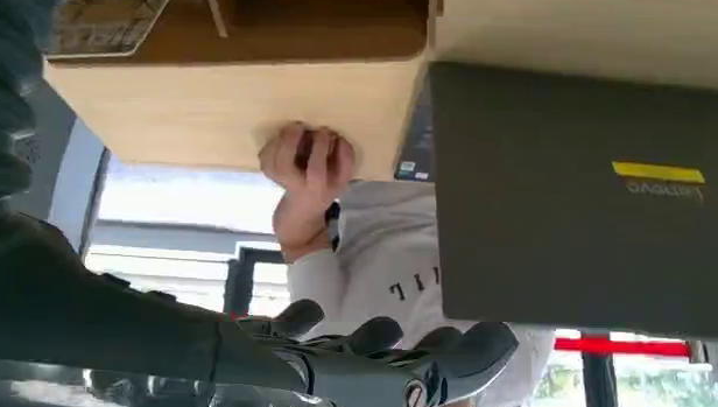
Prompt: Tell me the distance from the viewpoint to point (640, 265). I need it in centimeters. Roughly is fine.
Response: 35 centimeters

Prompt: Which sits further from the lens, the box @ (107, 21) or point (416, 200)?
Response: Point (416, 200)

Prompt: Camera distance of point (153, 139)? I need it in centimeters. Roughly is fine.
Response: 65 centimeters

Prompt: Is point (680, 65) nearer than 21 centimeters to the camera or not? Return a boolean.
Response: False

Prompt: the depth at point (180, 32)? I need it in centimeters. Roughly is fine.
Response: 26 centimeters

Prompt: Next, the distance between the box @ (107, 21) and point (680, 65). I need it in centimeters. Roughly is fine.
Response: 46 centimeters

